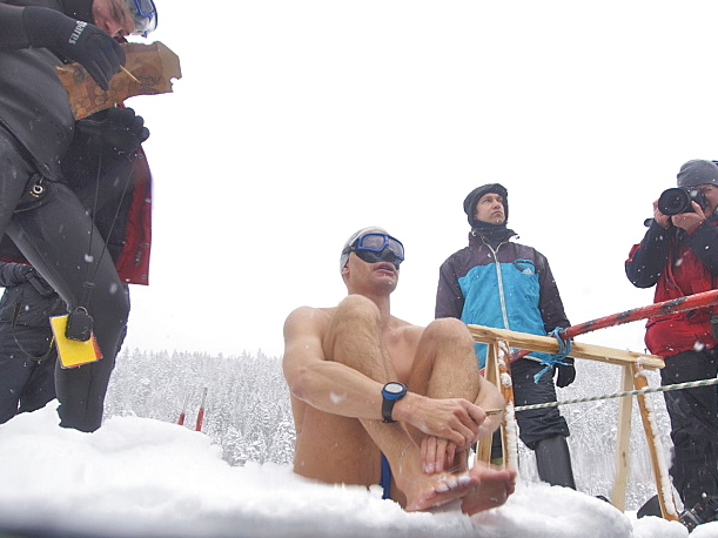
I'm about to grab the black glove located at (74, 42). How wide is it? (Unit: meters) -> Just about 0.11m.
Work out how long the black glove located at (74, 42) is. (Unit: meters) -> Somewhere around 0.28m.
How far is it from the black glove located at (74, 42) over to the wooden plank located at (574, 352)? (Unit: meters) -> Somewhere around 2.07m.
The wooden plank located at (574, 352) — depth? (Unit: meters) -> Maybe 2.78m.
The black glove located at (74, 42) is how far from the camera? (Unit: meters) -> It's about 1.66m away.
